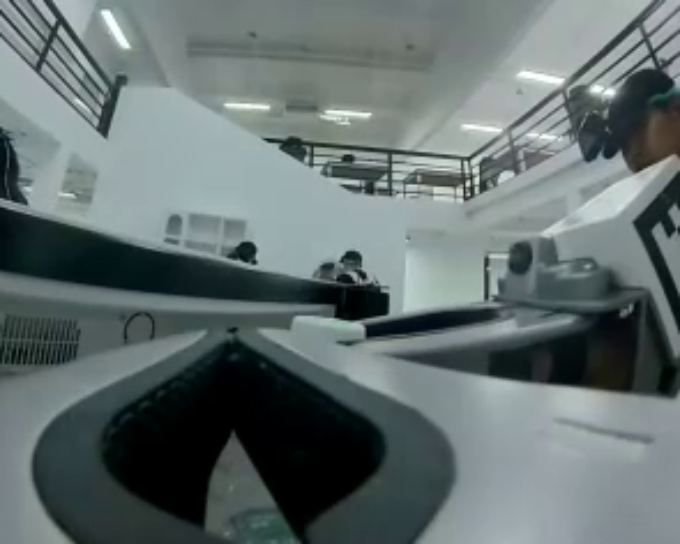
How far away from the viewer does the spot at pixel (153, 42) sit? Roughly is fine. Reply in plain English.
It's about 4.6 m away.
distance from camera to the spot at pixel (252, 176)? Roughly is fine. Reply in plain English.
It's 4.1 m away.
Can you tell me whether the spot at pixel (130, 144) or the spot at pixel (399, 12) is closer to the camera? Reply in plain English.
The spot at pixel (130, 144) is closer.
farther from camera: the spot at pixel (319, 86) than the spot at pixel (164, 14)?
Yes.
